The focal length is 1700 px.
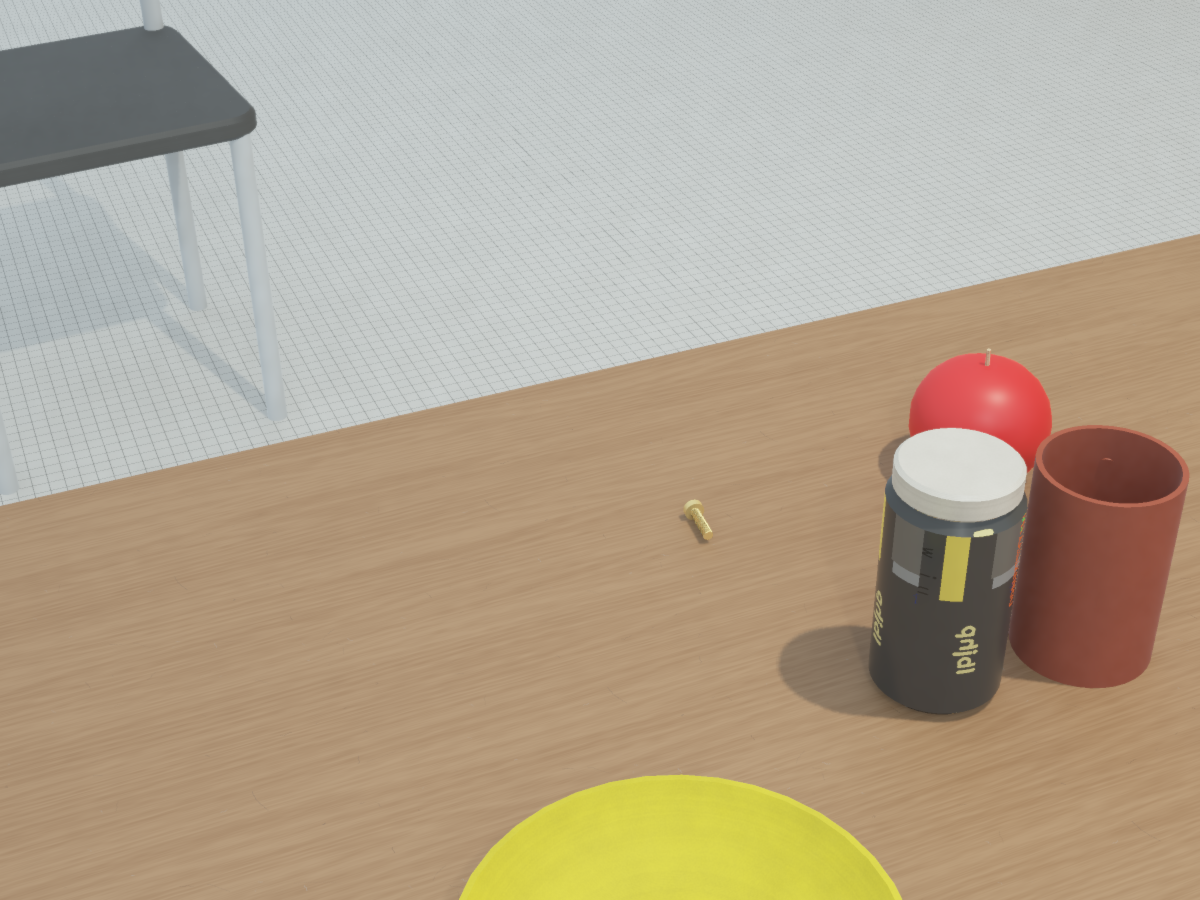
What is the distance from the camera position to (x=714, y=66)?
3.598m

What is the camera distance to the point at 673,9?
3.909 meters

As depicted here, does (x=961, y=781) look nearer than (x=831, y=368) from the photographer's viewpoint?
Yes

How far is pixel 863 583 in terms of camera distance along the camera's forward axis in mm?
933

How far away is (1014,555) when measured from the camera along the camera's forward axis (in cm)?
79.8

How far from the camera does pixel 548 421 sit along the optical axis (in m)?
1.078

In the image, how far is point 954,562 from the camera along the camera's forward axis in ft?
2.576

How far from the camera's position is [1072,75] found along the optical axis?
3.528 metres

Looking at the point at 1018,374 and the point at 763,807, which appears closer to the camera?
the point at 763,807

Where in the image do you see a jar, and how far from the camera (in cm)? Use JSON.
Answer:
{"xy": [947, 570], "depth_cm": 78.8}

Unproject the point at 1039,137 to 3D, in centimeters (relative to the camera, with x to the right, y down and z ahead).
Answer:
(84.3, -60.0, 325.6)

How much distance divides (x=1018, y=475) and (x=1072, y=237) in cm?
222.8

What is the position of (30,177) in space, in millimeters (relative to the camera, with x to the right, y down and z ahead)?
(-698, -334, 2079)

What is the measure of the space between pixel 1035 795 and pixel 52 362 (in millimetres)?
2080

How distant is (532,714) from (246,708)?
0.473ft

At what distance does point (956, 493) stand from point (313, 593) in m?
0.362

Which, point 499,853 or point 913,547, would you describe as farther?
point 913,547

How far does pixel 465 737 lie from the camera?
0.834m
